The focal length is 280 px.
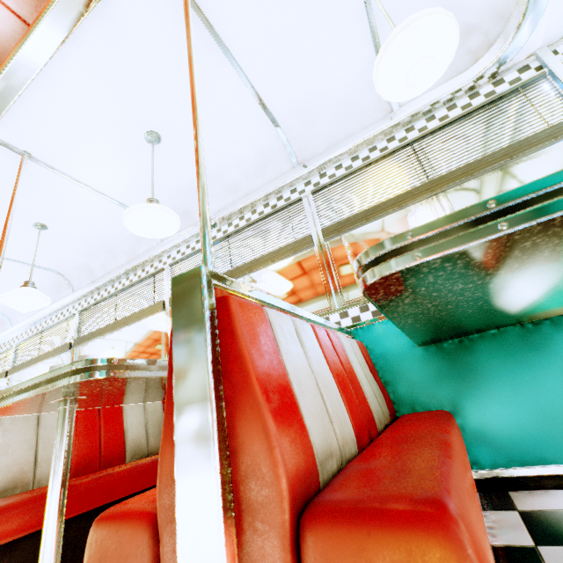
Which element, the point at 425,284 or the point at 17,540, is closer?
the point at 425,284

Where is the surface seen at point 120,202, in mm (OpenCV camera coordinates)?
(-1868, -916, 3275)

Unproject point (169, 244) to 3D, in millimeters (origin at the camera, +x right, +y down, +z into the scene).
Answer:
(-1398, -466, 3508)

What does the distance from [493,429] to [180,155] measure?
3354mm

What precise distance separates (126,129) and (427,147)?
264 centimetres

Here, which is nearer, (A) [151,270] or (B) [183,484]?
(B) [183,484]

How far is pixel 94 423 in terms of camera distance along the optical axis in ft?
7.05

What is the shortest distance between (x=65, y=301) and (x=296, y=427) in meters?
5.02

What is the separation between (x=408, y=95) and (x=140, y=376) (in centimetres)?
194

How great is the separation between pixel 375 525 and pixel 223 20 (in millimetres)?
2718

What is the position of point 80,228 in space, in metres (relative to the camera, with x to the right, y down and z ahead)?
(-2.54, -0.67, 3.56)

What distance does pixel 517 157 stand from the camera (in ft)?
6.48

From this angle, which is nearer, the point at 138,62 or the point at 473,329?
the point at 473,329

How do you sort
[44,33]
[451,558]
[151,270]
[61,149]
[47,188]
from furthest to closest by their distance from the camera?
1. [151,270]
2. [47,188]
3. [61,149]
4. [44,33]
5. [451,558]

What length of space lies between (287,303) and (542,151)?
2167mm

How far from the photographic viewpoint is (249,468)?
26.1 inches

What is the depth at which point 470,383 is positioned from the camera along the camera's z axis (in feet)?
5.87

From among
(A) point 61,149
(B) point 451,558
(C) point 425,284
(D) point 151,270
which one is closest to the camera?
(B) point 451,558

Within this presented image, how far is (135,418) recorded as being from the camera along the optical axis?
8.00 ft

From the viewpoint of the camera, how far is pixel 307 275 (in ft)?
8.58

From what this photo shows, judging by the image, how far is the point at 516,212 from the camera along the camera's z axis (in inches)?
18.0

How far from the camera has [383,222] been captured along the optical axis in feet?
7.86

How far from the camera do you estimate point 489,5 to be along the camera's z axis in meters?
2.02
